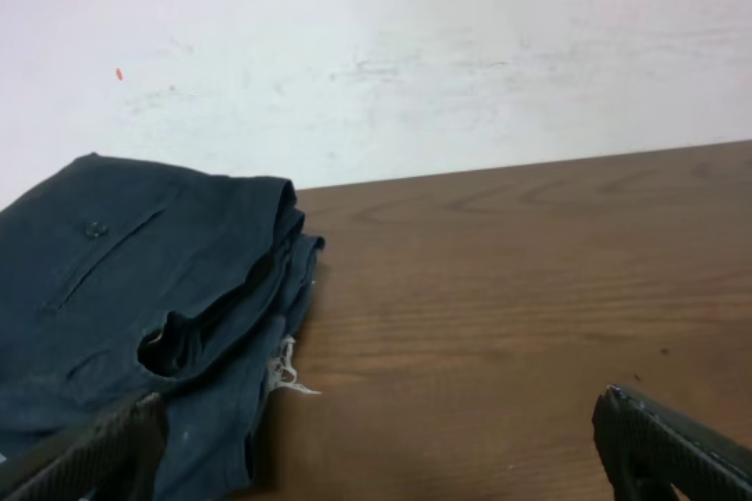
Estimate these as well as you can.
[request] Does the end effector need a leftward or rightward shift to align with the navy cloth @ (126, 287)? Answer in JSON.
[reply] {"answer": "left"}
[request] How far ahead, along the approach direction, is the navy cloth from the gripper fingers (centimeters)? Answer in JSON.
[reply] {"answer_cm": 17.2}
